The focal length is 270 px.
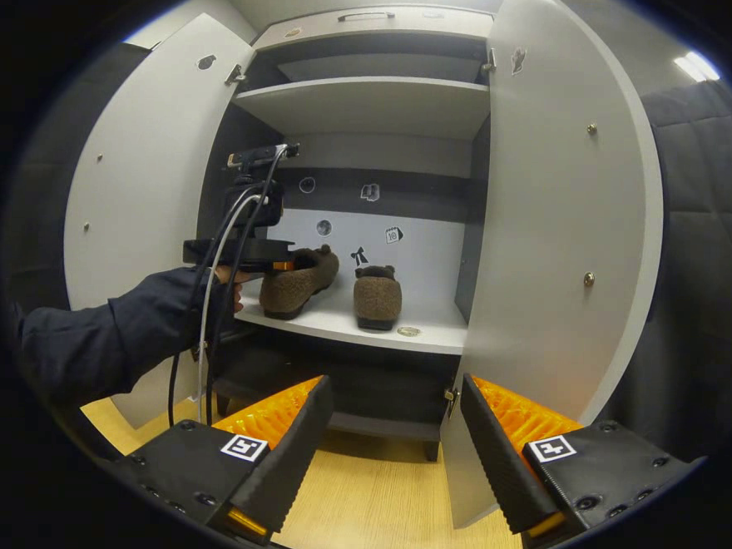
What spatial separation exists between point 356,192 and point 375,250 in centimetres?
16.9

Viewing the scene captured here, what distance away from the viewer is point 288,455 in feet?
0.241

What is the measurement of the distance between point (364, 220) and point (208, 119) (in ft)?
1.466

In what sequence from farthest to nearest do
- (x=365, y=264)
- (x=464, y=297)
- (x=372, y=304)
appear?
1. (x=365, y=264)
2. (x=464, y=297)
3. (x=372, y=304)

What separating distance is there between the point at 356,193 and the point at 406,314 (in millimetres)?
350

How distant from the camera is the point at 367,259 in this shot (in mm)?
647

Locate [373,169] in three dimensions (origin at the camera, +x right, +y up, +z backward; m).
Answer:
(0.014, 0.289, -0.602)

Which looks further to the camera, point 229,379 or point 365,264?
point 365,264

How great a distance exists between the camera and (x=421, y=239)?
0.614m

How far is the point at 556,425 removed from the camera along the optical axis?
7.0cm

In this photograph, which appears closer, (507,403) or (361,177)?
(507,403)

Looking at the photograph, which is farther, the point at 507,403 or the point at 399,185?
the point at 399,185

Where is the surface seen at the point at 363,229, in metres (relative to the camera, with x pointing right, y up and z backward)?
(-0.008, 0.124, -0.635)

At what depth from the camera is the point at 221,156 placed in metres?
0.423

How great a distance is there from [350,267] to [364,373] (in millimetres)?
288

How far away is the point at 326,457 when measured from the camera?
393 mm

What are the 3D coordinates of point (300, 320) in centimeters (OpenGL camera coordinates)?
(-10.6, -8.4, -41.3)

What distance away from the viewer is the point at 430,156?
57.0 cm

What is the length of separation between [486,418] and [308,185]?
0.665 m

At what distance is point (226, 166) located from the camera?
447 mm

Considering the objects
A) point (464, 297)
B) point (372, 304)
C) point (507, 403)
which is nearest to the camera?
point (507, 403)

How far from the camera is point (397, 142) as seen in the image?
0.578 m

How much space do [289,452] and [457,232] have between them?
0.605 m
